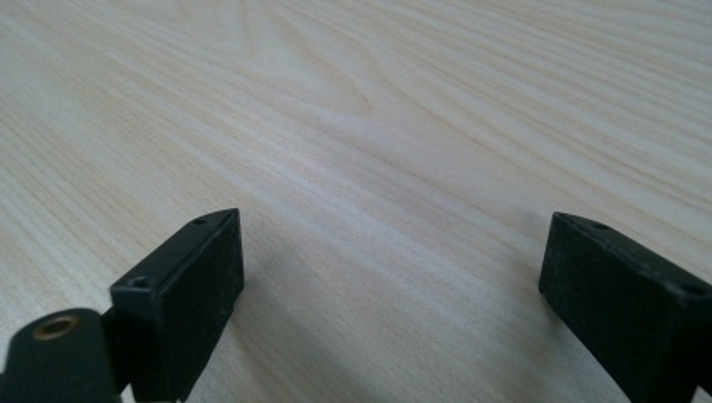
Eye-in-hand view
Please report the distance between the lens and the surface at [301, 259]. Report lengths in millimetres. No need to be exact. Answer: I'd say 106 mm.
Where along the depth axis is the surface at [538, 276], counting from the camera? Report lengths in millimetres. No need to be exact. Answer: Roughly 104 mm from the viewpoint.
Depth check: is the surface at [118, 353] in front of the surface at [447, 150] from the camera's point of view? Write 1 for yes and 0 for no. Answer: 1
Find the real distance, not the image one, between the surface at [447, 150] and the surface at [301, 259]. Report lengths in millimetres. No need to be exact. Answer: Estimated: 61 mm.
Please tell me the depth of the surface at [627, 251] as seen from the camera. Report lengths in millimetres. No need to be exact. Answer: Depth: 69 mm.
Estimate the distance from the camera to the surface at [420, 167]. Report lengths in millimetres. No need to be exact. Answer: The depth is 121 mm.
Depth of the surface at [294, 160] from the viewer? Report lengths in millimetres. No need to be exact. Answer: 123 mm, roughly.
